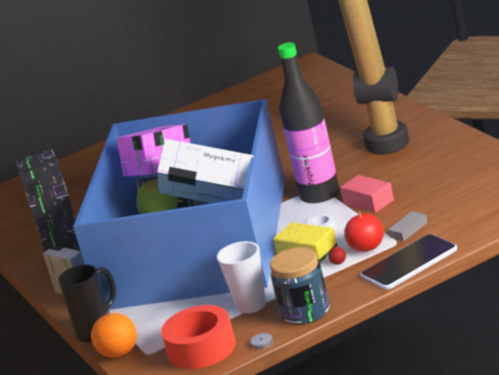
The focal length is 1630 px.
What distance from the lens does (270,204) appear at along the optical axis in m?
2.917

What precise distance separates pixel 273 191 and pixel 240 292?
33.3cm

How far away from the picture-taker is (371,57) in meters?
3.035

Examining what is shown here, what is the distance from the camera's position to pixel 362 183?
296.0 centimetres

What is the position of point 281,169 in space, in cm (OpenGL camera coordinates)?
(6.2, 3.3, -309.9)

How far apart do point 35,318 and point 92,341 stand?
0.890 metres

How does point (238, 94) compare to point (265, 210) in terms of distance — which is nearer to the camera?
point (265, 210)

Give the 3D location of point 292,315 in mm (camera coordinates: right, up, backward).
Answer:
(70, -206, -2633)

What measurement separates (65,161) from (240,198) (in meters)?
0.682

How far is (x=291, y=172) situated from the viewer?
10.322ft

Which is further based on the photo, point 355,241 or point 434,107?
point 434,107

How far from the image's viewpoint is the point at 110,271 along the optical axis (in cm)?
278.6

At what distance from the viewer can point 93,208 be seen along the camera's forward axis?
2.864 meters

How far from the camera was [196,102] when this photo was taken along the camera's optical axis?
3551mm

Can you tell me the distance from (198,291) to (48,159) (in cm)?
38.3

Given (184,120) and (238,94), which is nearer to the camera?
(184,120)

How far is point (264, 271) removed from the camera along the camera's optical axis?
2766mm
